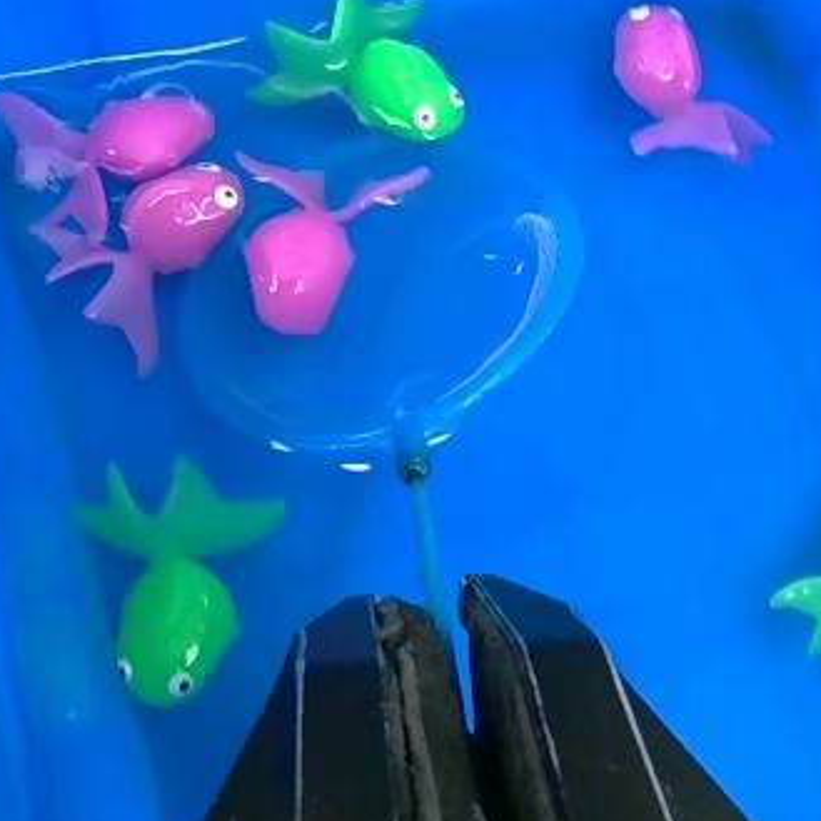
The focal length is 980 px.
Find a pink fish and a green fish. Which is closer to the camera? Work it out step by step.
Pink fish: at (655, 48), depth ~ 18.7 cm
Green fish: at (178, 615), depth ~ 14.8 cm
Compare the depths: 14.8 < 18.7
Answer: green fish
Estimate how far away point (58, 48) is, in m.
0.182
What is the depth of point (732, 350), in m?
0.184
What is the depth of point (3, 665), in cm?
9.6
